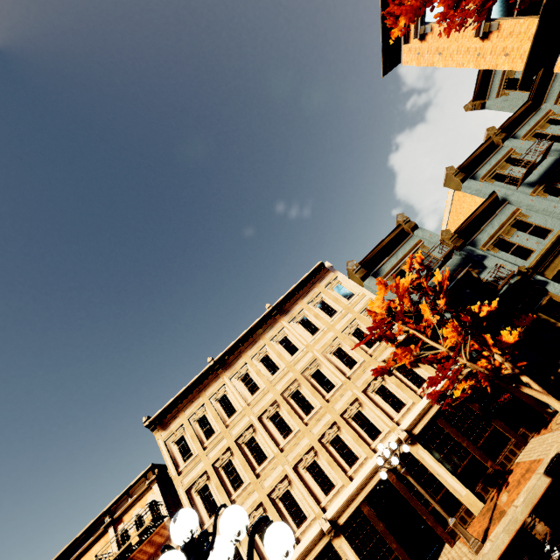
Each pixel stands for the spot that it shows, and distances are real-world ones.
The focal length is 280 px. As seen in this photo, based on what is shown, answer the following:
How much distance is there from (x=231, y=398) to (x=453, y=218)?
21165mm

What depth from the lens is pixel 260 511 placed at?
42.8 ft

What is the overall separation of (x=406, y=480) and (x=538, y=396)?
6.23 meters

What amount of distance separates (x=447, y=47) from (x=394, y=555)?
22394mm

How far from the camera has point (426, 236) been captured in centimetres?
1791

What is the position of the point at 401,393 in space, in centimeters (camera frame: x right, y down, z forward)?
(608, 568, 1405)

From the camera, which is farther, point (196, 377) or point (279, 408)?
point (196, 377)

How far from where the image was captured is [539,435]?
11.2m

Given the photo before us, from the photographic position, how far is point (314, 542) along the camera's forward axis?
11688mm

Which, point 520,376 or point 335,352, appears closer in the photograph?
point 520,376

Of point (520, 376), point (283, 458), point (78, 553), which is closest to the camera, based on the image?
point (520, 376)

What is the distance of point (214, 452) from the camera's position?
15.1m

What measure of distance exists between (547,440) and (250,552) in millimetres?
12942

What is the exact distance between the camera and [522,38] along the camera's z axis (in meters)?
11.6

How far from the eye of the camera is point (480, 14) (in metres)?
7.96

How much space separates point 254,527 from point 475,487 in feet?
45.1

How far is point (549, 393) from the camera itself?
38.3 feet

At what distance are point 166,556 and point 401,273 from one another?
17678 mm

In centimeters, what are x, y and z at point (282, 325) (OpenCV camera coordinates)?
(14, 297, 1811)

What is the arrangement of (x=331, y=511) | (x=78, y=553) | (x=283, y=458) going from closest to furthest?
1. (x=331, y=511)
2. (x=283, y=458)
3. (x=78, y=553)

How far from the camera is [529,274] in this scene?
14422 mm

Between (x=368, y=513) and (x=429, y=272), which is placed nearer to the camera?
(x=368, y=513)

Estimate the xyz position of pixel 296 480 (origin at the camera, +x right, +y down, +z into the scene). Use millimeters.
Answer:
(764, 9480, 13219)
